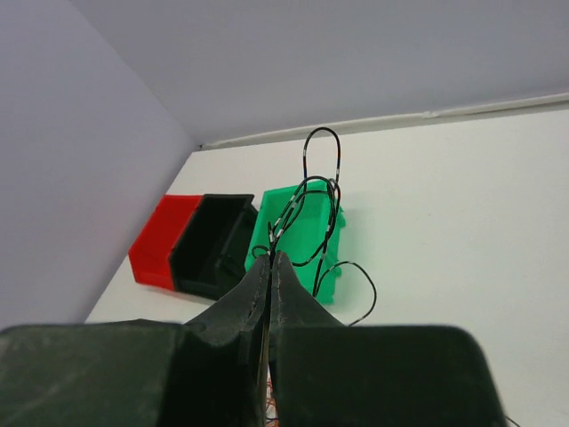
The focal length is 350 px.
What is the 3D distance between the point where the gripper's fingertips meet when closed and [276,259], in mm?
16

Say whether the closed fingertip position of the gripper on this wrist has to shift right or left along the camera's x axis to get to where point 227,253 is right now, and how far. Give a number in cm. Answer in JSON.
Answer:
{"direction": "left", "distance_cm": 8.6}

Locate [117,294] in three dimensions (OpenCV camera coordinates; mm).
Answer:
(-355, 164, 736)

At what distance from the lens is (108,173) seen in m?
0.790

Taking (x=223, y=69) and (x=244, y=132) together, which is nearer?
(x=223, y=69)

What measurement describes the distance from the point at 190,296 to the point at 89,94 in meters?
0.492

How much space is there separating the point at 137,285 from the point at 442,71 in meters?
0.695

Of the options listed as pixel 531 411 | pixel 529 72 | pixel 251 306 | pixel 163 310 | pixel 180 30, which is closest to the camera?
pixel 251 306

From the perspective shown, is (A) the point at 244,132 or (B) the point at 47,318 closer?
(B) the point at 47,318

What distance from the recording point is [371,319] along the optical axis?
452 millimetres

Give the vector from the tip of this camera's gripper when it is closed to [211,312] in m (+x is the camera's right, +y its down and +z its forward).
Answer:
(-0.013, 0.004, -0.064)

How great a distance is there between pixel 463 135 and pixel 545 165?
5.07 inches

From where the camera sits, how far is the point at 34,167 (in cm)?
66.7

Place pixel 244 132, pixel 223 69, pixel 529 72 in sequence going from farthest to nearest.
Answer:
pixel 244 132
pixel 223 69
pixel 529 72

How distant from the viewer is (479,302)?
0.405m

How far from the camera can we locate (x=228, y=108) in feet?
2.730

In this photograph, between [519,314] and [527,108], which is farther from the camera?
[527,108]

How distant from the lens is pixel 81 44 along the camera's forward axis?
731mm

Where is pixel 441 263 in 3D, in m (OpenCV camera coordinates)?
(0.201, 0.062, 0.454)

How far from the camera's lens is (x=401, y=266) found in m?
0.478

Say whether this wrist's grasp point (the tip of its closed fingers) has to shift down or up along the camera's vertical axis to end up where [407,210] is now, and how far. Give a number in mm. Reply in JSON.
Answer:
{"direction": "up", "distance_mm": 28}

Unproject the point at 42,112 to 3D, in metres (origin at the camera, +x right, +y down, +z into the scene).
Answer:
(-0.474, -0.201, 0.674)

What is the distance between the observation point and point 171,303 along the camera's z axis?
2.102ft

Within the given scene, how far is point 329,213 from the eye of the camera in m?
0.510

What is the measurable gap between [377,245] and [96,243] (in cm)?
60.9

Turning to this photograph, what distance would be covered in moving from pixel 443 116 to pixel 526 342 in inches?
15.90

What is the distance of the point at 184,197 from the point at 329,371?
0.694 metres
